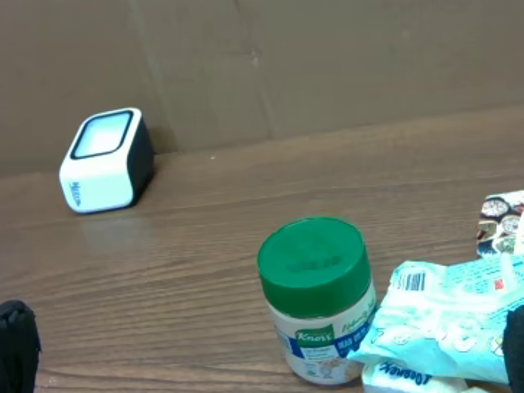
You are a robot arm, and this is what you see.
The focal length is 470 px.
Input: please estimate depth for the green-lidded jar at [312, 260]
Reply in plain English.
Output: The green-lidded jar at [312, 260] has a depth from the camera of 27.0 centimetres.
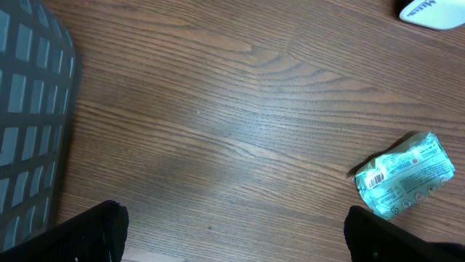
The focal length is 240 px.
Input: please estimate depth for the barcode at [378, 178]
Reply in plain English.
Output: The barcode at [378, 178] has a depth from the camera of 32.2 centimetres.
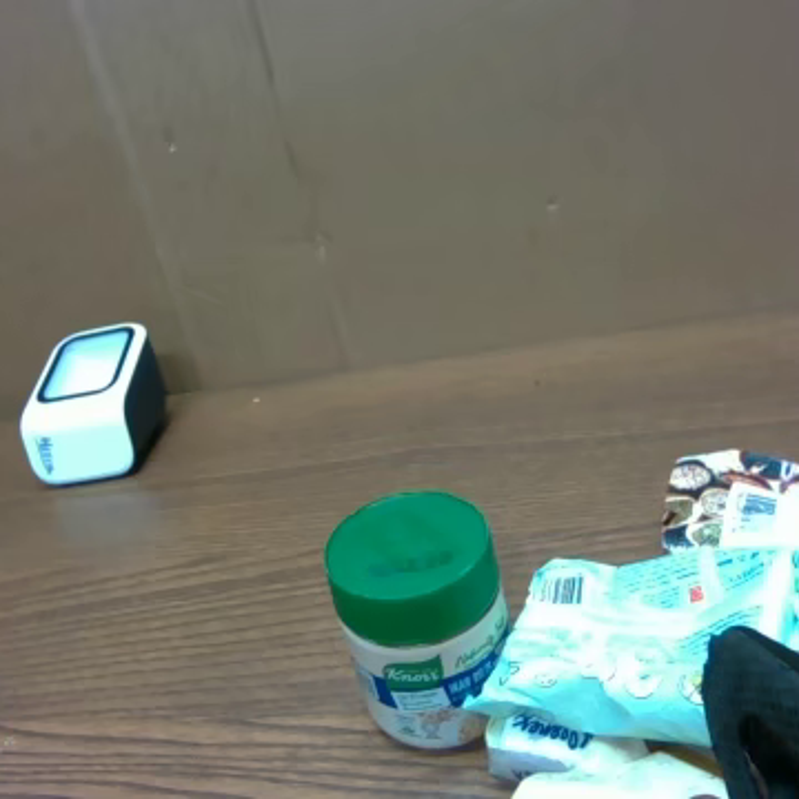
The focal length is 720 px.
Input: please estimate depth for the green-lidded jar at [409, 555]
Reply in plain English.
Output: The green-lidded jar at [409, 555] has a depth from the camera of 27.1 centimetres.
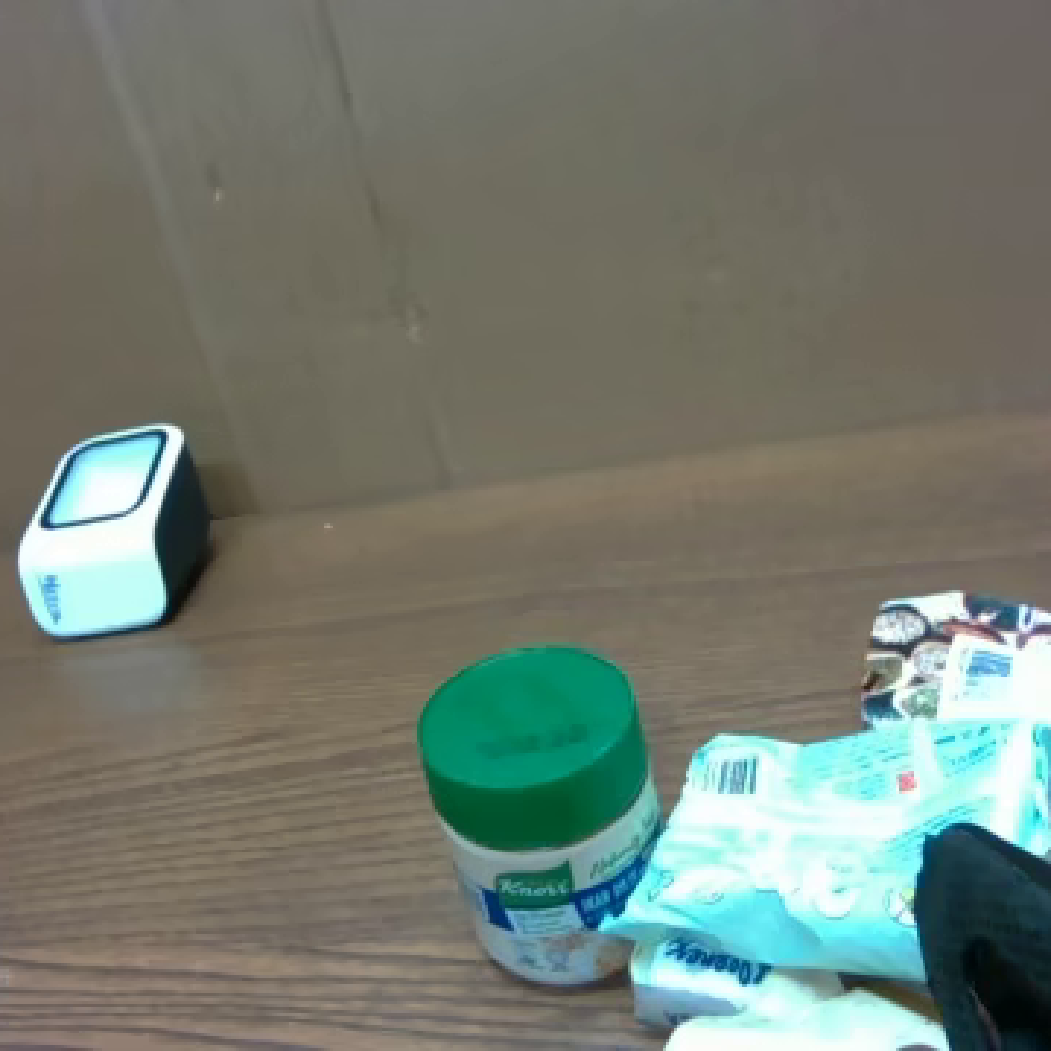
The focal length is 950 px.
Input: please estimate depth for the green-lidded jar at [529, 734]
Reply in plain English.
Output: The green-lidded jar at [529, 734] has a depth from the camera of 27.0 centimetres.
